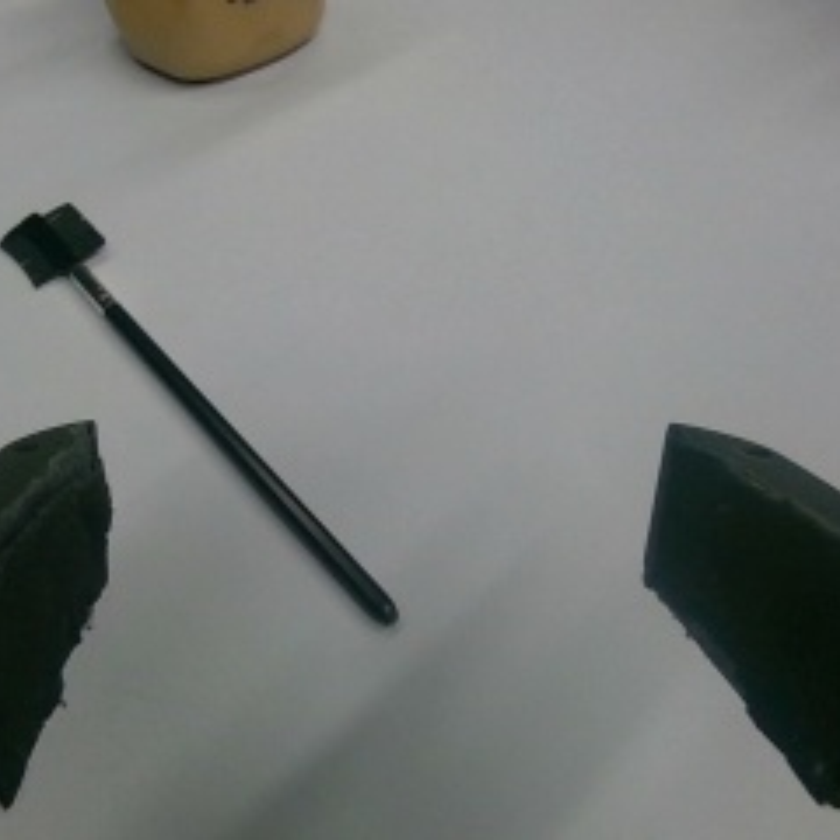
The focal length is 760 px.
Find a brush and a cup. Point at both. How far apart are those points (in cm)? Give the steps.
Brush: at (208, 421), depth ~ 19.5 cm
Cup: at (215, 40), depth ~ 27.1 cm
Offset across the image ~ 13.7 cm
Depth offset = 27.1 - 19.5 = 7.6 cm
Total distance = sqrt(offset across the image**2 + depth offset**2) = sqrt(13.7**2 + 7.6**2) = 15.7 cm
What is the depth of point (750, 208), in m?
0.259
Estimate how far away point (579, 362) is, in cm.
21.5
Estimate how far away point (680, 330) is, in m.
0.224
